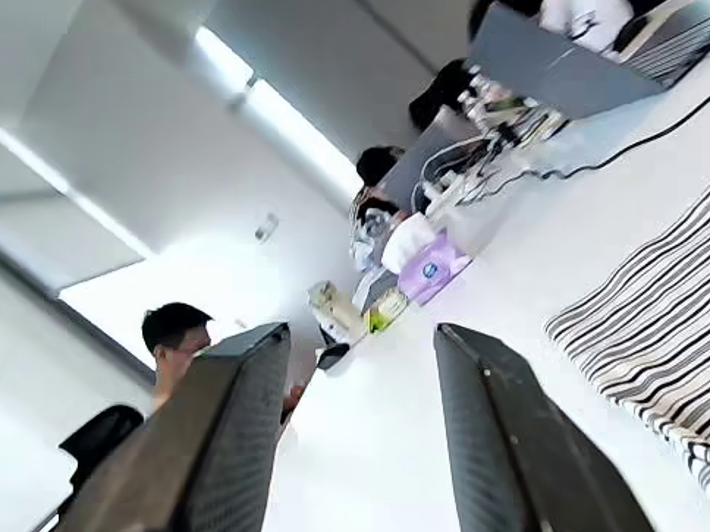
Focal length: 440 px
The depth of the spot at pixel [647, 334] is 26 centimeters.
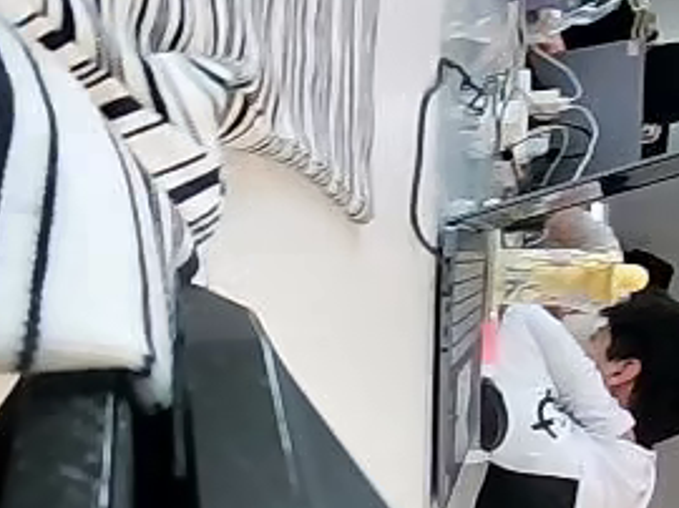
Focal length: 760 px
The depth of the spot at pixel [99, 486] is 6 centimeters.
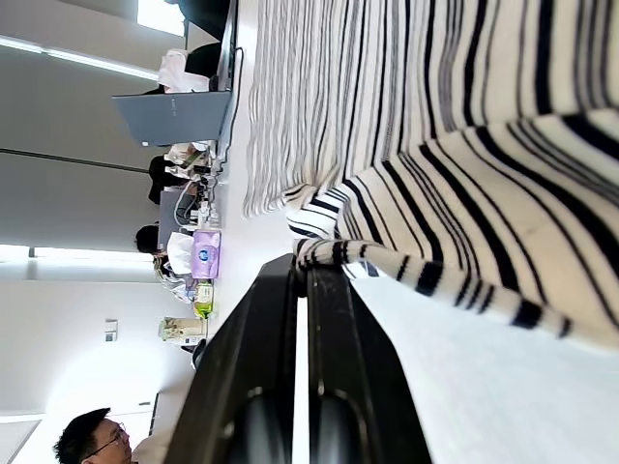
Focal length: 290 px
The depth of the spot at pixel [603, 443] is 7 centimeters.
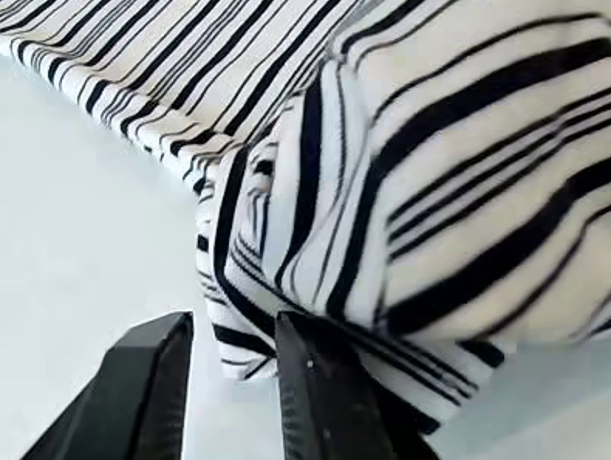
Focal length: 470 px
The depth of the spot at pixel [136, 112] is 17 centimeters.
